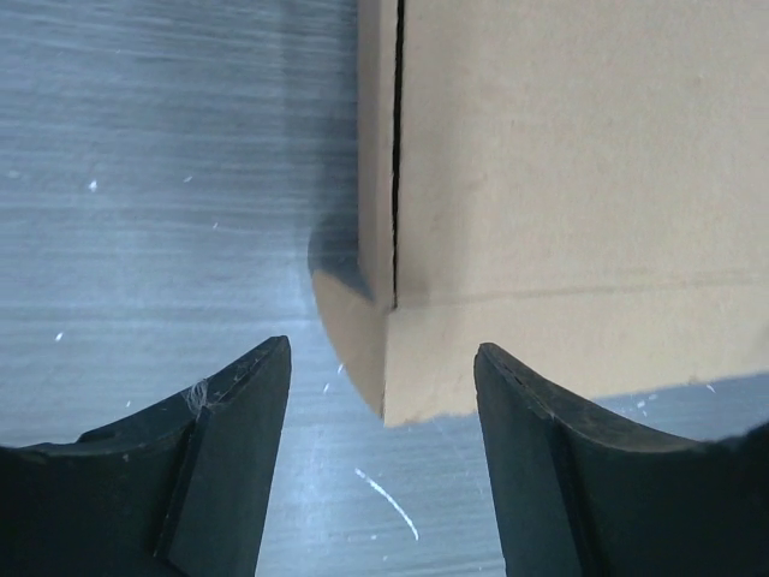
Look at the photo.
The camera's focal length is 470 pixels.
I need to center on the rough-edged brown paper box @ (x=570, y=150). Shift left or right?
Right for the rough-edged brown paper box @ (x=570, y=150).
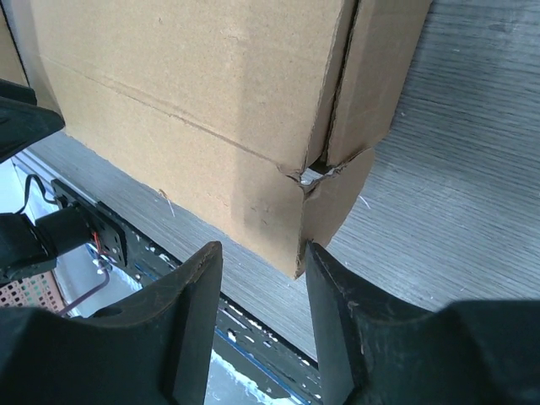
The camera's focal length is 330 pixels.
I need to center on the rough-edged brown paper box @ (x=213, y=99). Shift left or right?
Left for the rough-edged brown paper box @ (x=213, y=99).
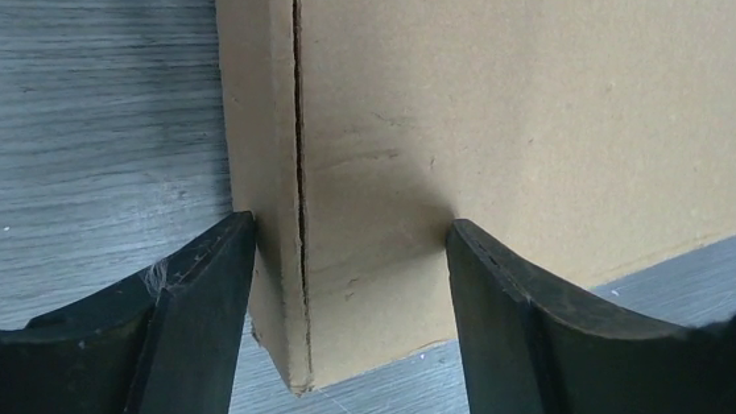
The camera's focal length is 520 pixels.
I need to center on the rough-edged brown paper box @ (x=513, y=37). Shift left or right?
Right for the rough-edged brown paper box @ (x=513, y=37).
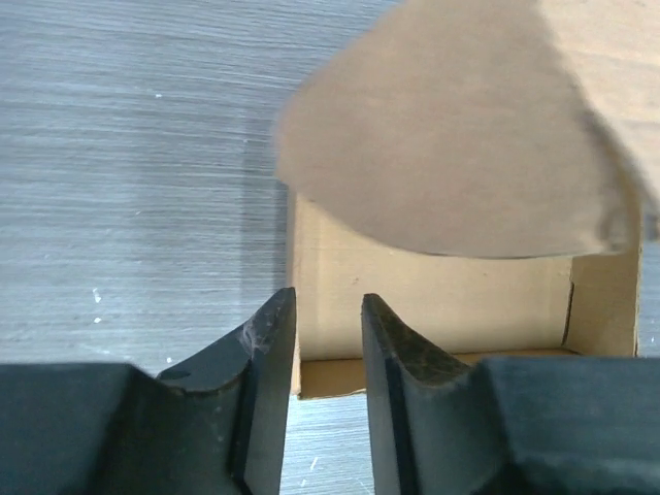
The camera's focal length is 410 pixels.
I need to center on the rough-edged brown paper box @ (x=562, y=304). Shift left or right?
Right for the rough-edged brown paper box @ (x=562, y=304).
